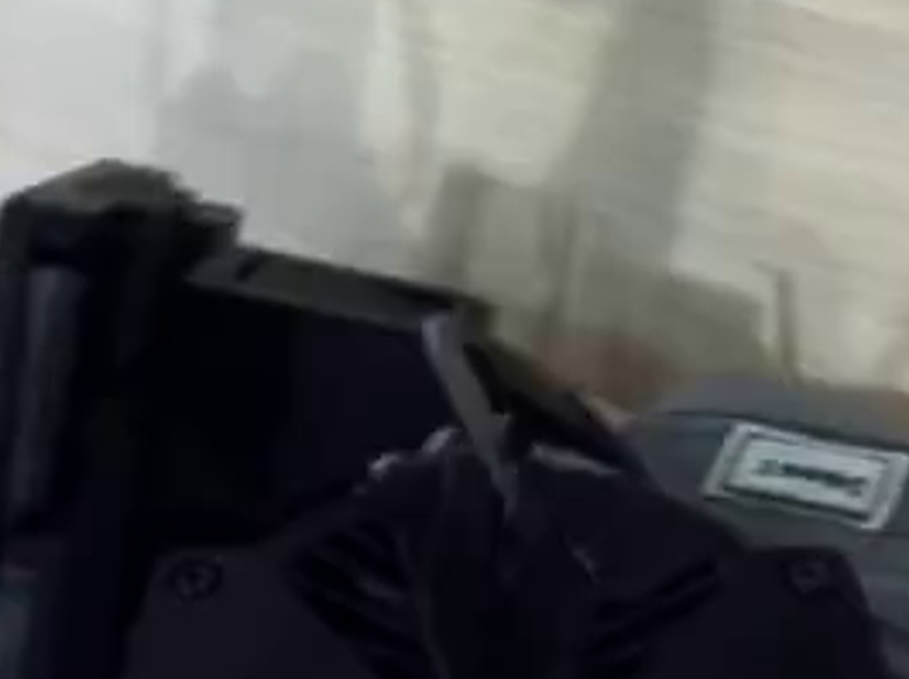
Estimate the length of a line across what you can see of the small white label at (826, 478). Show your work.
Physical size ≈ 3.5 cm
Opposite edges: (722, 456), (900, 494)
Size in the image = √((900 − 722)² + (494 − 456)²) = 182 px
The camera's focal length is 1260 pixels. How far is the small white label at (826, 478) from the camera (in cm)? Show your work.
Depth = focal length × physical size ÷ size in the image = 1260 × 3.5 ÷ 182 = 24.2 cm
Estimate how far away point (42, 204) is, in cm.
19.0
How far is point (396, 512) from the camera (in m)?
0.16
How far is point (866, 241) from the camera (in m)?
0.28
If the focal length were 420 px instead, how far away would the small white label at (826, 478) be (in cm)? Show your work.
Depth = focal length × physical size ÷ size in the image = 420 × 3.5 ÷ 182 = 8.1 cm
